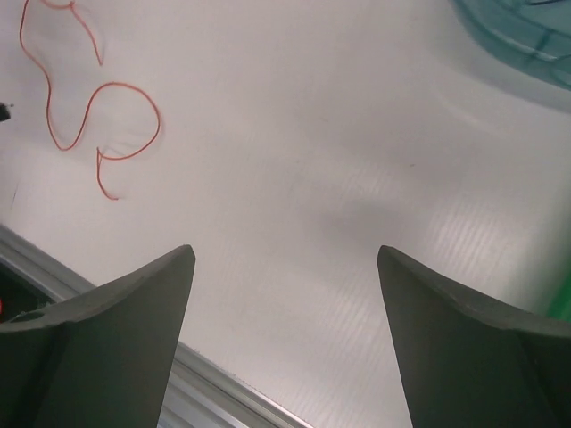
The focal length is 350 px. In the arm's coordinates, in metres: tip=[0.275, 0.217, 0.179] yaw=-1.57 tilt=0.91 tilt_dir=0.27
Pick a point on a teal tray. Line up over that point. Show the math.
Teal tray: at (526, 33)
Spot straight below the gripper: (345, 235)
Offset right in the image ≈ 0.113 m
Offset up in the image ≈ 0.119 m
Image right, in the arm's axes = (cos(yaw), sin(yaw)) = (cos(-1.57), sin(-1.57)) = (0.001, -1.000)
Image up, in the arm's axes = (-sin(yaw), cos(yaw)) = (1.000, 0.001)
Move = offset right * image right + offset up * image up = 0.113 * (0.001, -1.000) + 0.119 * (1.000, 0.001) = (0.119, -0.113) m
New position = tip + move = (0.275, 0.217) + (0.119, -0.113) = (0.394, 0.104) m
Distance to move = sqrt(0.119^2 + (-0.113)^2) = 0.164 m
Lined up before the move (within 0.02 m)? 0.164 >= 0.02, so no
